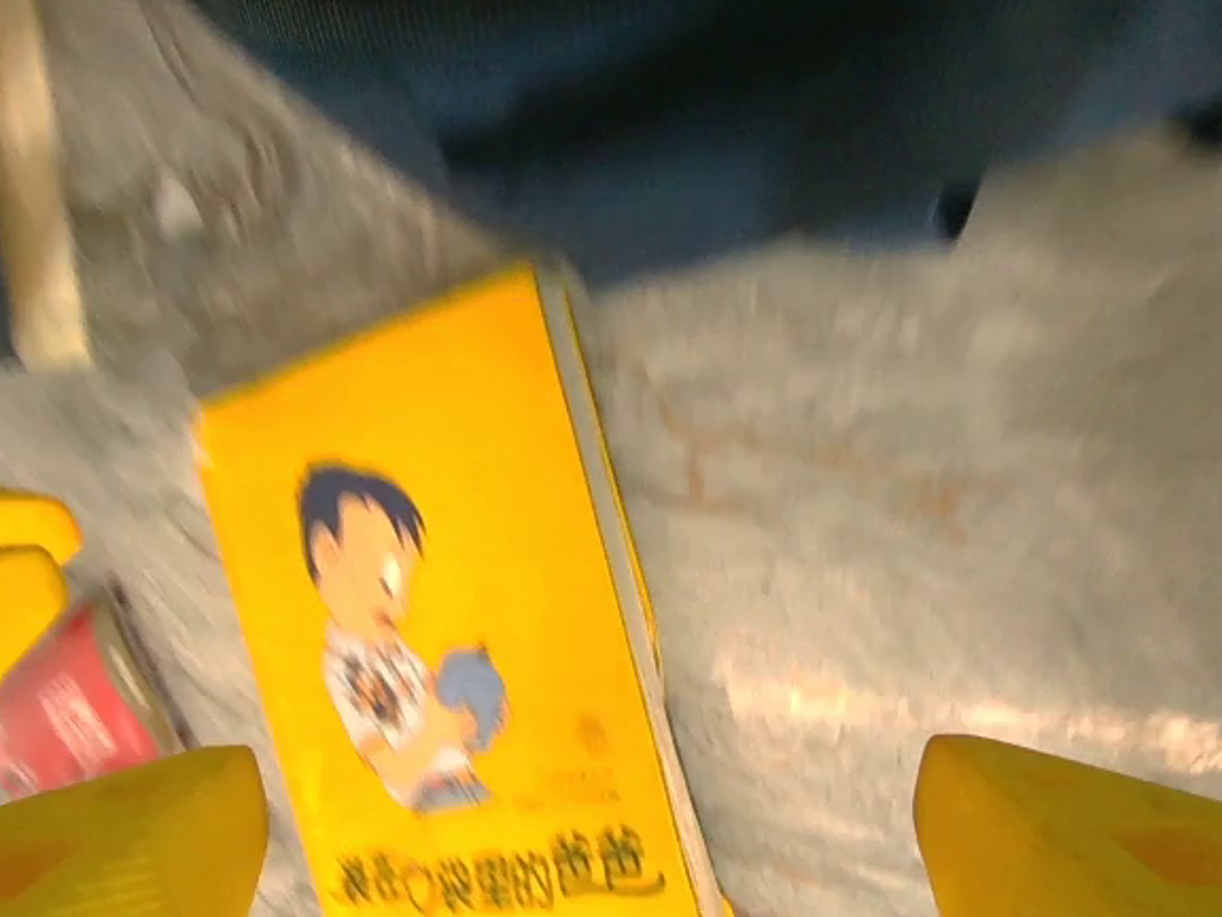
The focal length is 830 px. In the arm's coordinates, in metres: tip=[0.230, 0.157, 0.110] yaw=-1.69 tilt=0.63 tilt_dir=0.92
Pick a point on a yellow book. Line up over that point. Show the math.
Yellow book: at (431, 552)
Going straight down, the gripper lands at: (831, 576)
Offset right in the picture: about -0.095 m
Offset up in the picture: about -0.003 m
Picture right, in the arm's axes = (cos(yaw), sin(yaw)) = (cos(-1.69), sin(-1.69)) = (-0.119, -0.993)
Picture up, in the arm's axes = (-sin(yaw), cos(yaw)) = (0.993, -0.119)
Move = offset right * picture right + offset up * picture up = -0.095 * (-0.119, -0.993) + (-0.003) * (0.993, -0.119) = (0.008, 0.095) m
New position = tip + move = (0.230, 0.157) + (0.008, 0.095) = (0.238, 0.252) m
Length of the move = sqrt(0.008^2 + 0.095^2) = 0.095 m
Lined up before moving (within 0.02 m)? 0.095 >= 0.02, so no
